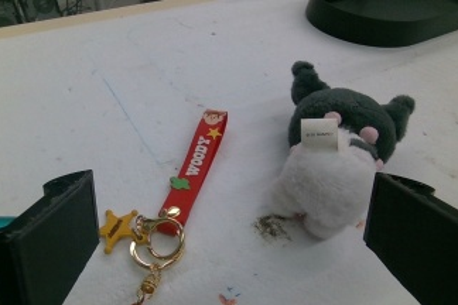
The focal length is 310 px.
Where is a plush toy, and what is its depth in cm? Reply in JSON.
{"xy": [324, 181], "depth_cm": 15.2}
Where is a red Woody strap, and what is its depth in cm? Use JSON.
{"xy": [187, 182], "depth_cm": 19.8}
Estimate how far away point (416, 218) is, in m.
0.08
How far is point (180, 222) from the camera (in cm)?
18.0
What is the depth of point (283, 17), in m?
0.40
